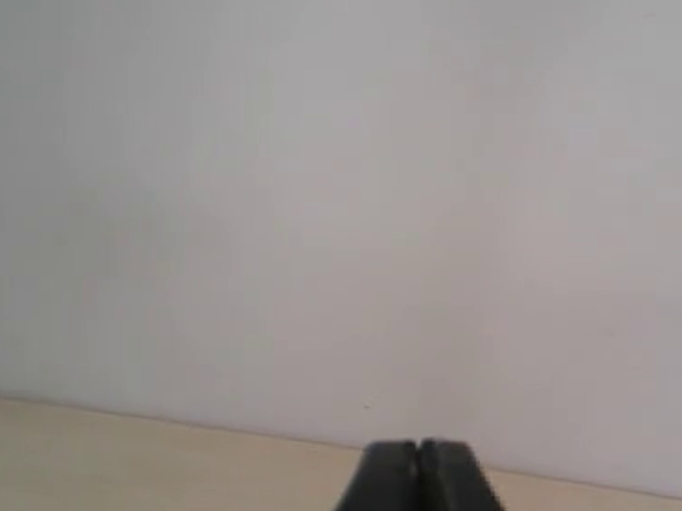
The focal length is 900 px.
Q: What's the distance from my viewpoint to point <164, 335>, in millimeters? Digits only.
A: 706
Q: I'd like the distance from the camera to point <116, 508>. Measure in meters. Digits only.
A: 0.606
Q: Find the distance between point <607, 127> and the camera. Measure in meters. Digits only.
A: 0.605
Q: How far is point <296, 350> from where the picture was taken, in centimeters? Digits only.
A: 69.4
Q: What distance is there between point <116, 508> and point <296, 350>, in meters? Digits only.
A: 0.169
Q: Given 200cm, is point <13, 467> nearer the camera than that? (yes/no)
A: yes
